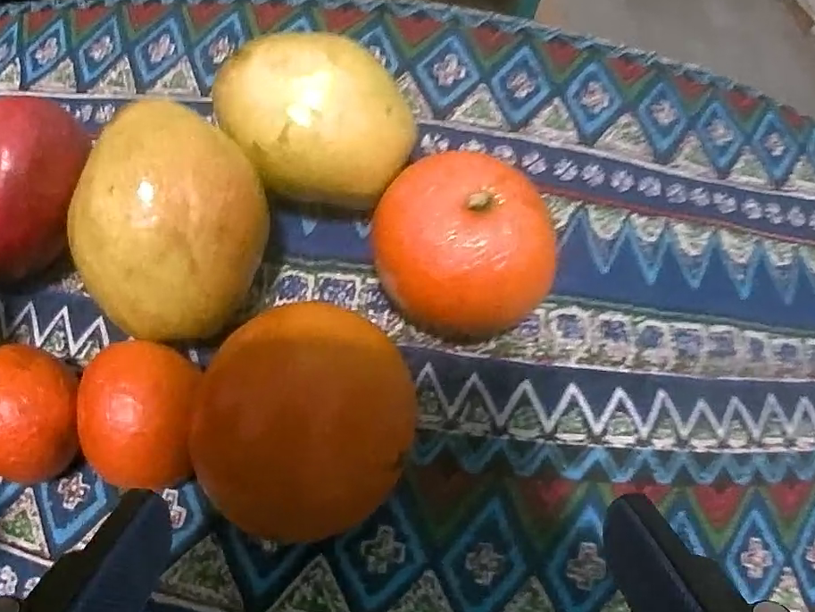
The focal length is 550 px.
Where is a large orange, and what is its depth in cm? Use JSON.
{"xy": [304, 419], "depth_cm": 12.9}
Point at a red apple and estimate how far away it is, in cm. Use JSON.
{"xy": [2, 178], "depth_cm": 14.6}
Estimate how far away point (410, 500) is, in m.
0.176
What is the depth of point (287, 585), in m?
0.161
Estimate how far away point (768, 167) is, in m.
0.223
